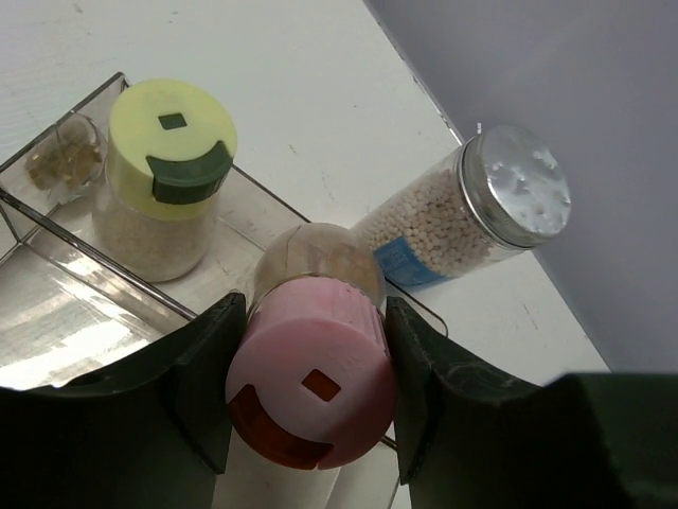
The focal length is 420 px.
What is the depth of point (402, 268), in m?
0.23
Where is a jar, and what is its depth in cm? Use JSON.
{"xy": [493, 200], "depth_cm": 17.1}
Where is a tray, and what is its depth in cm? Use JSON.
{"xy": [76, 312], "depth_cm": 22.0}
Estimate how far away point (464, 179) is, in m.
0.18
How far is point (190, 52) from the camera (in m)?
0.30
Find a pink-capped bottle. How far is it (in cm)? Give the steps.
Pixel: (311, 381)
Edges: (239, 346), (386, 346)
Span in pixels = 386 − 239 = 147 px
Actual span ≈ 3.6 cm
Depth = focal length × actual span ÷ span in pixels = 420 × 3.6 ÷ 147 = 10.3 cm
